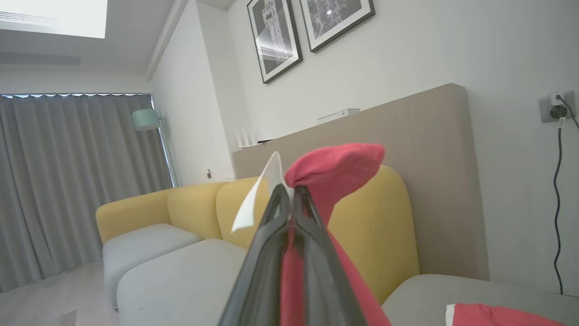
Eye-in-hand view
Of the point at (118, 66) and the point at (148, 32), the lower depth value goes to the point at (148, 32).
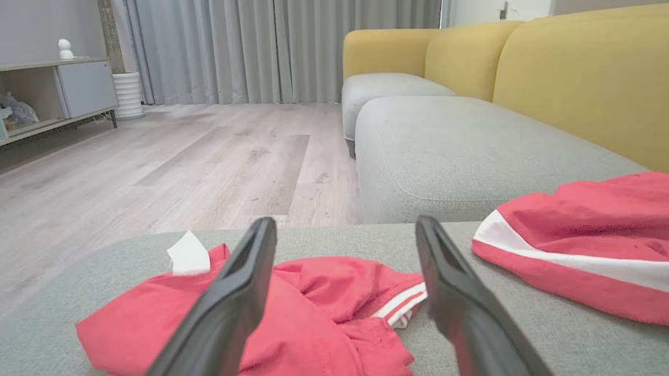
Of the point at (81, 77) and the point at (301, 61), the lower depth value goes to the point at (81, 77).
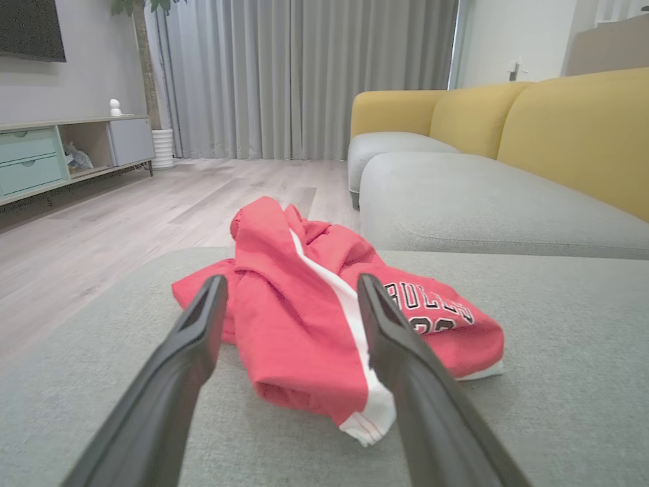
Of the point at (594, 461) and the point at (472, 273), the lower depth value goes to the point at (594, 461).
